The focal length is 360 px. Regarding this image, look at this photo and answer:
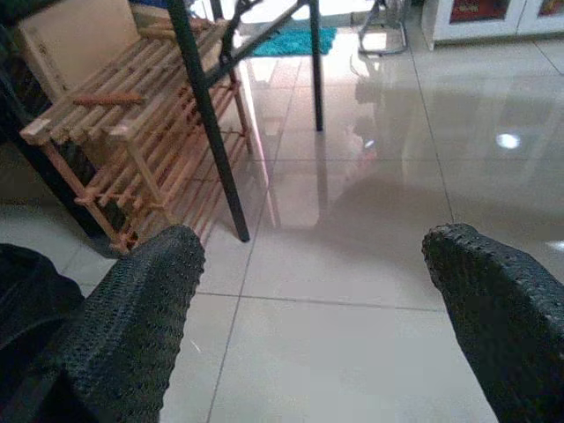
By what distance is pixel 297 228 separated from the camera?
38.14 inches

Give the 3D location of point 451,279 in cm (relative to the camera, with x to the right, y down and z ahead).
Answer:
(4.0, 1.6, 8.7)

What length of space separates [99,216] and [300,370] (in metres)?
0.553

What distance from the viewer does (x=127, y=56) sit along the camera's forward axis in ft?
2.816

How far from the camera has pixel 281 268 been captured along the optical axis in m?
0.891

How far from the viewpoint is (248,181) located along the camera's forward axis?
112.7 cm

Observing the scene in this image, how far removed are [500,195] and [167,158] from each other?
0.853m

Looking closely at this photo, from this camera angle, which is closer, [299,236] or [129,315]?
[129,315]

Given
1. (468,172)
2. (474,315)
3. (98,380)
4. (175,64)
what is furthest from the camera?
(468,172)

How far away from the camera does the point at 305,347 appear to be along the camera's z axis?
29.63 inches

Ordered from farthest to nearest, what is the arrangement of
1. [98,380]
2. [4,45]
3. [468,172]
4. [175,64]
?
[468,172], [175,64], [4,45], [98,380]

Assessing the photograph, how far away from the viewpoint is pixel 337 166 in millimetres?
1115

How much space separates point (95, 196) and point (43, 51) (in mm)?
309

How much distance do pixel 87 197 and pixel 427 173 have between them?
0.886 metres

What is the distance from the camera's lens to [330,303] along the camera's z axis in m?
0.812

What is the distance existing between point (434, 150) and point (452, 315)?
1.122 m

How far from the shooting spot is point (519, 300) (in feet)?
0.208

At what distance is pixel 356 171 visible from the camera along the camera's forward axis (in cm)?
109.0

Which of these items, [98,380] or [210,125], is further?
[210,125]

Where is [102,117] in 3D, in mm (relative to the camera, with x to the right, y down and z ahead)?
(-354, -181, 688)

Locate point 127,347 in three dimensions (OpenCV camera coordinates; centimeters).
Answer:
(-2.7, 2.3, 6.0)

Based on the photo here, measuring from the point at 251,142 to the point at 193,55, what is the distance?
64.4 centimetres

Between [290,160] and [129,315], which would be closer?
[129,315]
